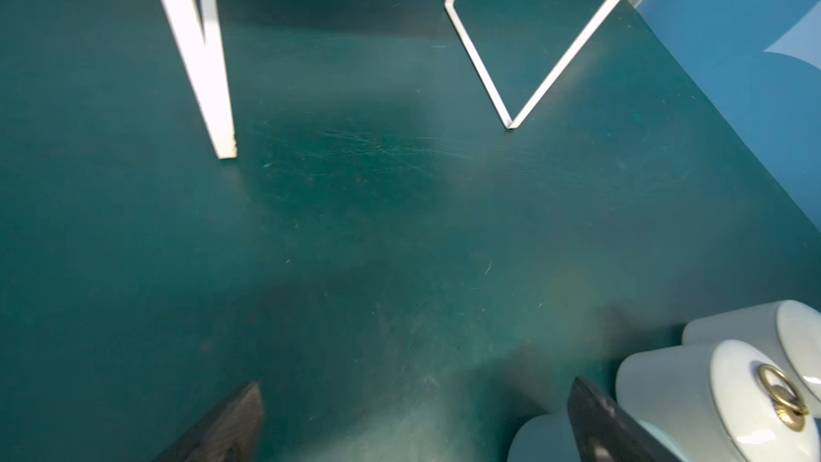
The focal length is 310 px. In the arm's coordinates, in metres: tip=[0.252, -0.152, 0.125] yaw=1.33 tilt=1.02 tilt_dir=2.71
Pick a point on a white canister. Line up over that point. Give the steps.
White canister: at (710, 393)
Where the gripper would land: (358, 393)
Error right in the picture ≈ 0.192 m
Error up in the picture ≈ 0.000 m
Picture right, in the arm's axes = (cos(yaw), sin(yaw)) = (cos(1.33), sin(1.33)) = (0.238, 0.971)
Picture up, in the arm's axes = (-sin(yaw), cos(yaw)) = (-0.971, 0.238)
Move = error right × picture right + error up × picture up = 0.192 × (0.238, 0.971) + 0.000 × (-0.971, 0.238) = (0.046, 0.186) m
Target = tip + move = (0.252, -0.152) + (0.046, 0.186) = (0.298, 0.034) m
Length of the move = √(0.046² + 0.186²) = 0.192 m
Already lined up (within 0.02 m)? 0.192 ≥ 0.02, so no
